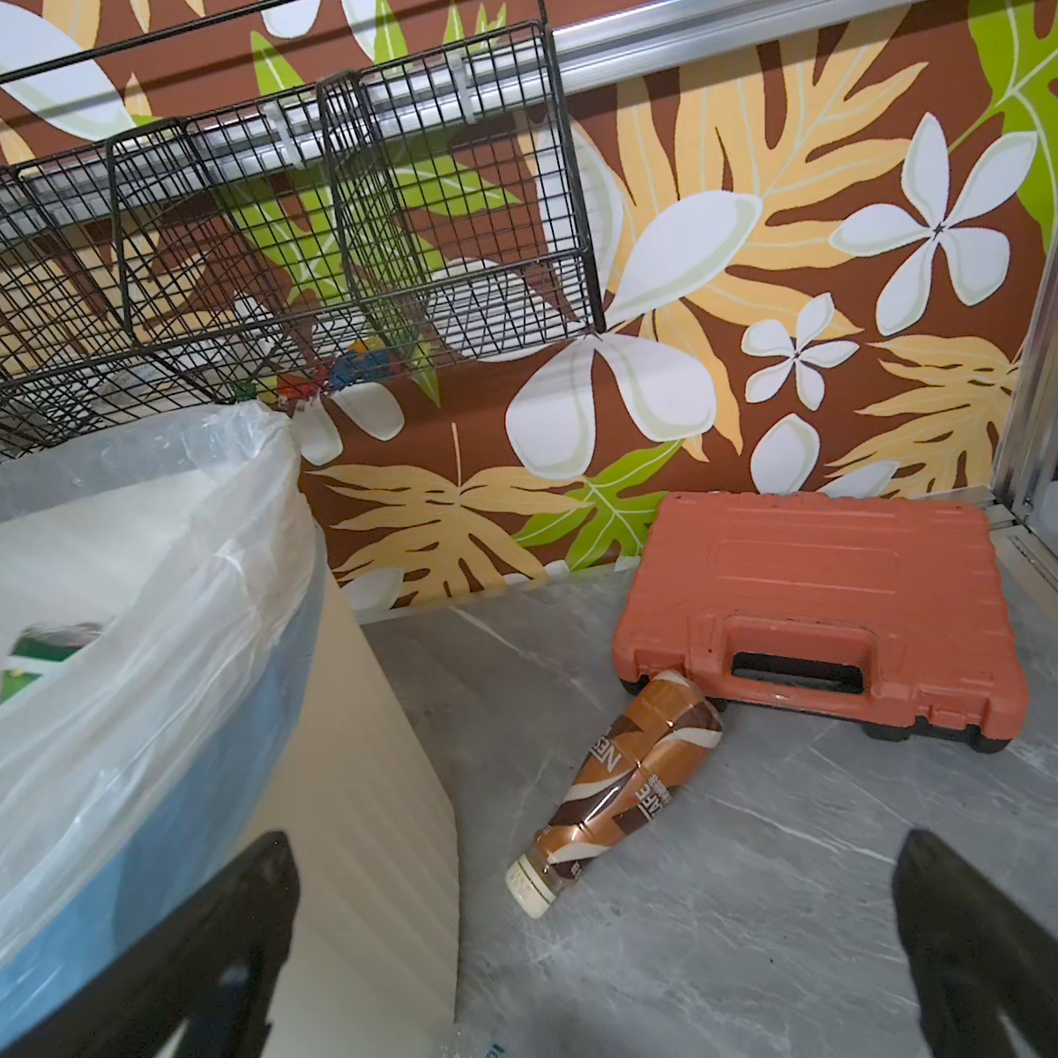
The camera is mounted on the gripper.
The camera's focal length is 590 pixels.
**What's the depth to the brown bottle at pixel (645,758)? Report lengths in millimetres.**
I'd say 374 millimetres.

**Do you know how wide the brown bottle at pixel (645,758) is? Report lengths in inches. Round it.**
2 inches, roughly.

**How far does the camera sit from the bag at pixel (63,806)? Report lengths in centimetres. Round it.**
Depth: 13 centimetres.

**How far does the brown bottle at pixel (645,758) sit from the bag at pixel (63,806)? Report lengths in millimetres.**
Around 299 millimetres, point to point.

